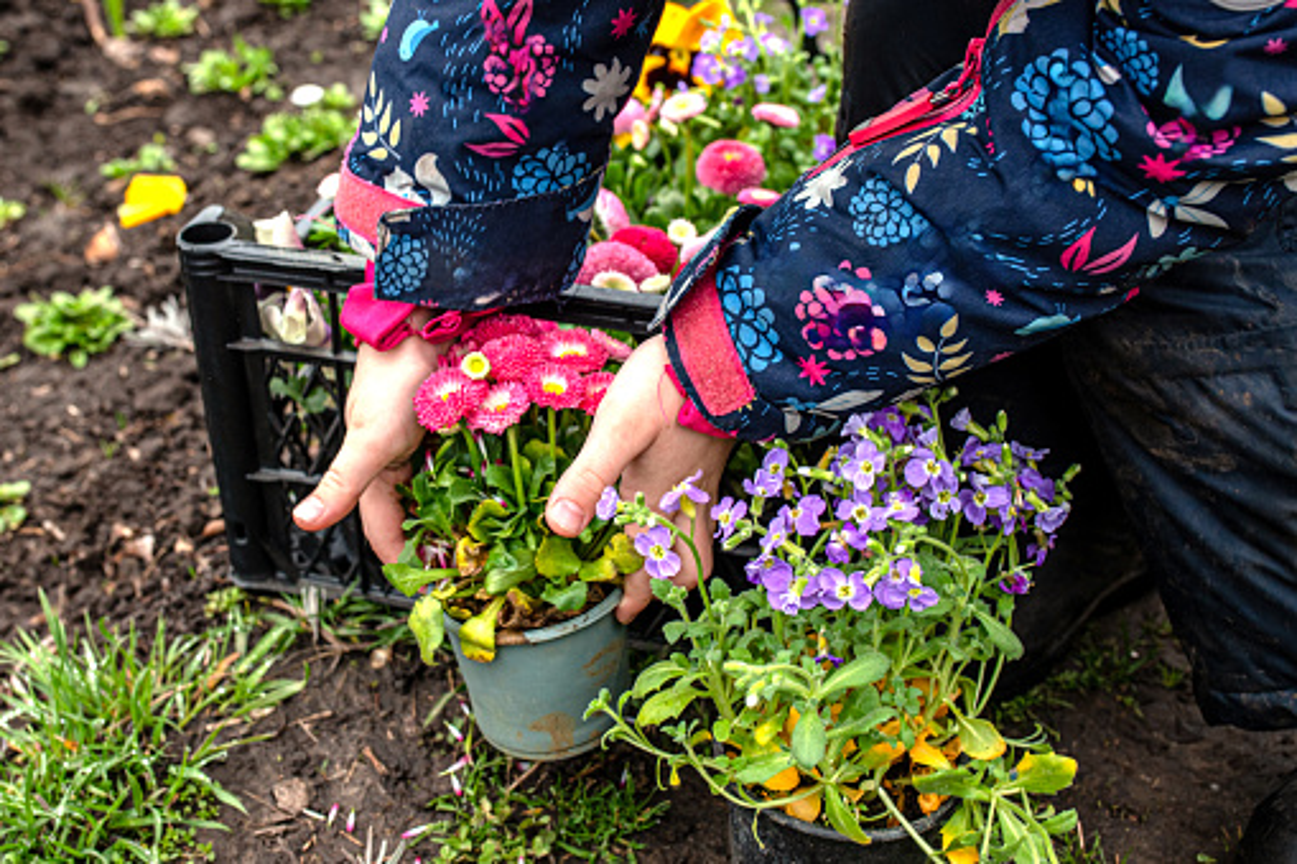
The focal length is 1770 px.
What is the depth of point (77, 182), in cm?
152.8
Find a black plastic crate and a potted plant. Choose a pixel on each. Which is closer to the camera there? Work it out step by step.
Black plastic crate: at (281, 421), depth ≈ 102.2 cm
Potted plant: at (505, 533), depth ≈ 87.8 cm
Comparison: 87.8 < 102.2
Closer to the camera: potted plant
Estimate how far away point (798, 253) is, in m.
0.795
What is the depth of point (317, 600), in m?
1.070
